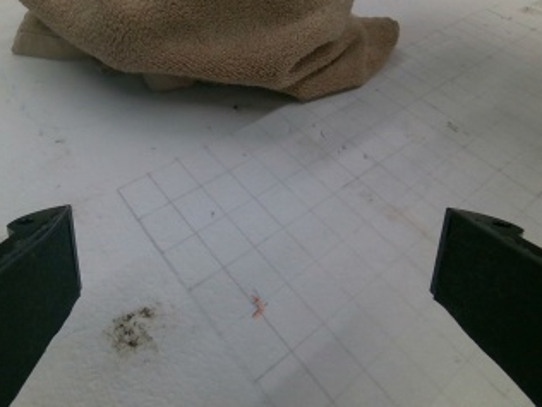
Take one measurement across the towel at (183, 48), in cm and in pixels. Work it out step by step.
True size ~ 29.0 cm
Edge pixels: (14, 48), (393, 48)
Size in the image = 393 - 14 = 379 px
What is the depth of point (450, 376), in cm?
15.4
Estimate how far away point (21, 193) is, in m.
0.20
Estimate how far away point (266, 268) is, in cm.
18.0
